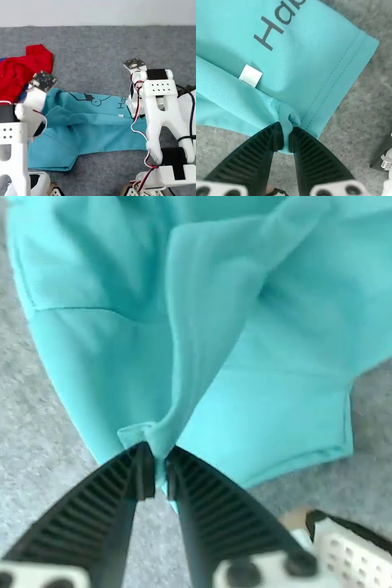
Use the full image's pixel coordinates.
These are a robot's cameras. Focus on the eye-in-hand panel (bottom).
how far away is pixel (5, 432) from the camera in this shot
Measure in inches. Leave out the unit.

8.7

What depth would a depth sensor at the camera report for pixel (19, 556) (inches)? Leave out the unit.

3.1

Work out how far pixel (46, 473) is from pixel (5, 432). Measure in inches. Leave out the unit.

1.4

